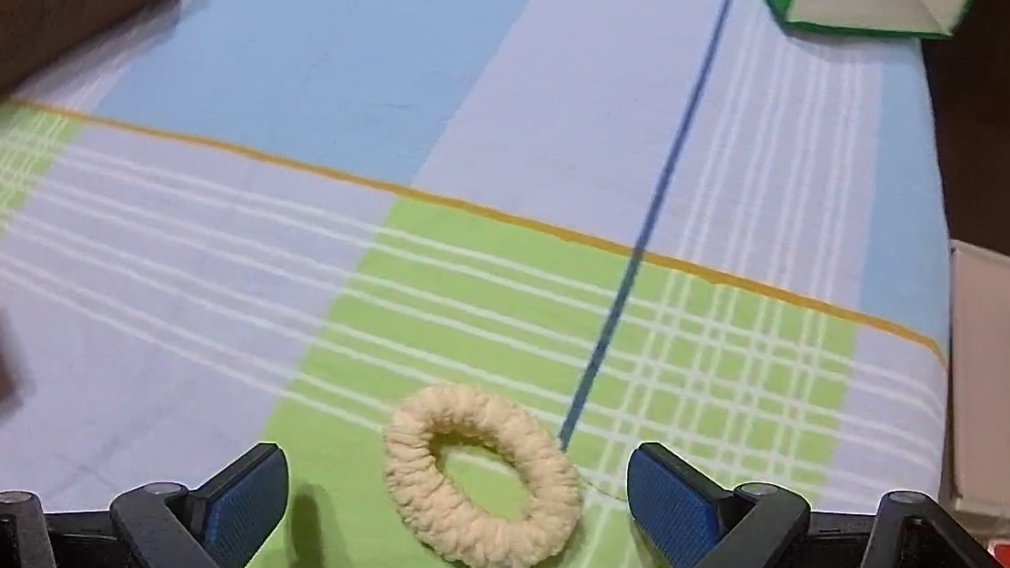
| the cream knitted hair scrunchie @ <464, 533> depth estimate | 15.2 cm |
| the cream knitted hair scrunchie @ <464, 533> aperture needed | 5.2 cm |
